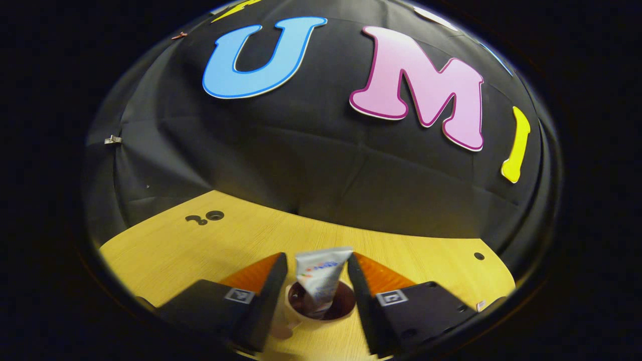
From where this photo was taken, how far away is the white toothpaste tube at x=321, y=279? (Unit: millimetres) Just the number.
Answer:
125
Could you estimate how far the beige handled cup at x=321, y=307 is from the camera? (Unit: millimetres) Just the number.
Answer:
126
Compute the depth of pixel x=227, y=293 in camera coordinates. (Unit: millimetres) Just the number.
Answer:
61
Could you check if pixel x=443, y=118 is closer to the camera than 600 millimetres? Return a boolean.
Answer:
true
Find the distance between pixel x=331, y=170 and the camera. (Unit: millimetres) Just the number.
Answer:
353
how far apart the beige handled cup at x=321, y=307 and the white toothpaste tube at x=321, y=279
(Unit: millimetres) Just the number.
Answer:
51
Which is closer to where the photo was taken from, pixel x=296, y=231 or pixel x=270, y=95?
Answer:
pixel x=270, y=95
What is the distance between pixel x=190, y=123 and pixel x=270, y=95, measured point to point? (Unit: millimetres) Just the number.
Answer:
291
